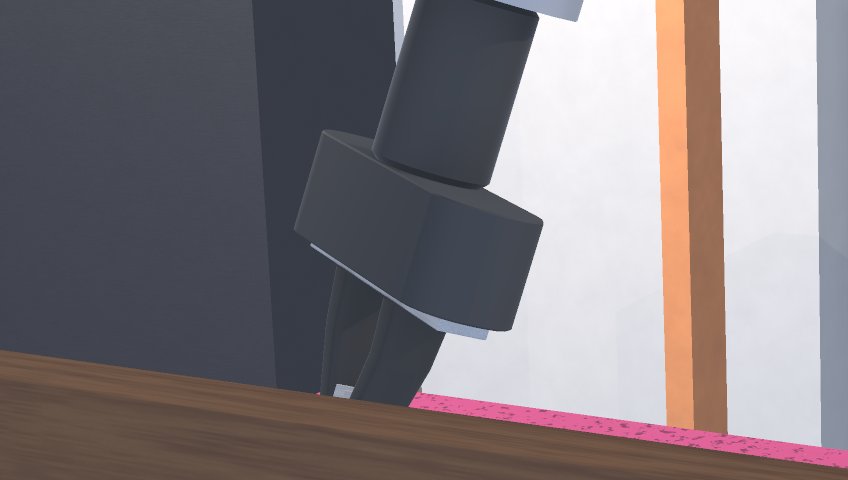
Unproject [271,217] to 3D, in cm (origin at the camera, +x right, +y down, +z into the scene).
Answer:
(-23.9, -3.5, 392.1)

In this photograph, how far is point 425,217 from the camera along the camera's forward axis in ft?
3.209

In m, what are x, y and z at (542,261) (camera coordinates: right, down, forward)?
(0.201, 0.036, 4.244)

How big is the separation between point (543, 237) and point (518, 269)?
3257 millimetres

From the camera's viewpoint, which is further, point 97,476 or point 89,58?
point 89,58

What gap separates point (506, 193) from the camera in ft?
13.954

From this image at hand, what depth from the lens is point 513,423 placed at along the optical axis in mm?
540

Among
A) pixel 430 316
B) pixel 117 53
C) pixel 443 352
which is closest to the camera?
pixel 430 316

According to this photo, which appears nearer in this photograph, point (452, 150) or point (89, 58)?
point (452, 150)

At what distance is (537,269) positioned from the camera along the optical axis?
425.3cm

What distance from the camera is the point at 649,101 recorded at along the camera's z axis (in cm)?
406.7

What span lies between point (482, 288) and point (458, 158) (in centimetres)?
6.6

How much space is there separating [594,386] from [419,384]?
10.609 ft

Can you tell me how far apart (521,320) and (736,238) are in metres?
0.447

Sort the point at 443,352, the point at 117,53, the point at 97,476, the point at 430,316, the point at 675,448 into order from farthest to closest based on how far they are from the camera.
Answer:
1. the point at 443,352
2. the point at 117,53
3. the point at 430,316
4. the point at 97,476
5. the point at 675,448

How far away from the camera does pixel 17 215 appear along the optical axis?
164.94 inches

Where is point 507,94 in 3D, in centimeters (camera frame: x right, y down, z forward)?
(3.4, -5.9, 101.9)

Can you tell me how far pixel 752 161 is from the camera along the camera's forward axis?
3990 mm

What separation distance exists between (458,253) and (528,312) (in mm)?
3319

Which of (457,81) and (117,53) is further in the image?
(117,53)

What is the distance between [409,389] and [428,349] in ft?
0.065

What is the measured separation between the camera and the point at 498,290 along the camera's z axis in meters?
0.976

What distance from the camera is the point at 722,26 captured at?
3.967 m
